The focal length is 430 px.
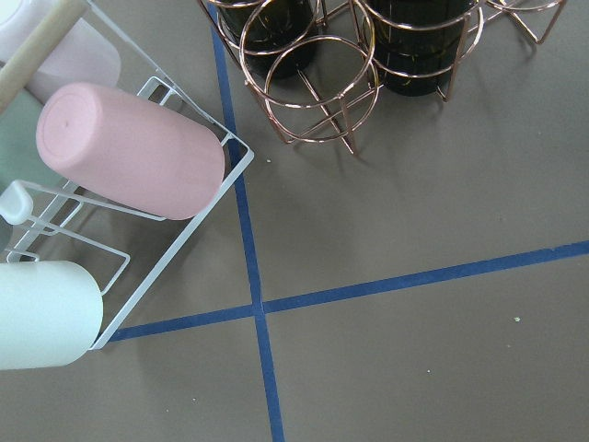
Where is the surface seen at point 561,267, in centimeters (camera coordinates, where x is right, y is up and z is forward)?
(19.8, -3.3, 31.7)

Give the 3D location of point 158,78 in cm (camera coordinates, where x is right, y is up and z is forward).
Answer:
(-13.4, 14.2, 42.0)

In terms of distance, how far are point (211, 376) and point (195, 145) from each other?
0.193 meters

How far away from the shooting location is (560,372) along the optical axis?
0.305 m

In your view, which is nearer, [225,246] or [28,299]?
[28,299]

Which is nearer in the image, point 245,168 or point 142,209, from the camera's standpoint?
point 142,209

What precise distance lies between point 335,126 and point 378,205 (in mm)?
79

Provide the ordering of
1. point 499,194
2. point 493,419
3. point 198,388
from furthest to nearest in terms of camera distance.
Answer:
point 198,388 > point 499,194 > point 493,419

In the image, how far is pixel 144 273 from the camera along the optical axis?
1.271ft

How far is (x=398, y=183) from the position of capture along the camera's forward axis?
0.354m

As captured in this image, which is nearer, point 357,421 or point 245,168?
point 357,421

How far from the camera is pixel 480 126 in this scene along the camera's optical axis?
348 mm

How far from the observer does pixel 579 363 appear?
0.303 meters

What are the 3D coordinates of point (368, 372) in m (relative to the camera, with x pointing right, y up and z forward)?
(0.057, -0.116, 0.332)

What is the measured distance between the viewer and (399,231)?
1.137ft

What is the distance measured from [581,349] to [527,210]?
0.106m

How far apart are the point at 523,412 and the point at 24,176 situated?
0.398 metres

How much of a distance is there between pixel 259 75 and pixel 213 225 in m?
0.145

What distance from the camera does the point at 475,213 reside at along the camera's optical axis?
337 millimetres

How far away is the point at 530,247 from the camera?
0.324 meters

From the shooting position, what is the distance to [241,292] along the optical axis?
365 mm

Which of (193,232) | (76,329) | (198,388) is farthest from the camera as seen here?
(193,232)

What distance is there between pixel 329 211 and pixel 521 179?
0.498ft
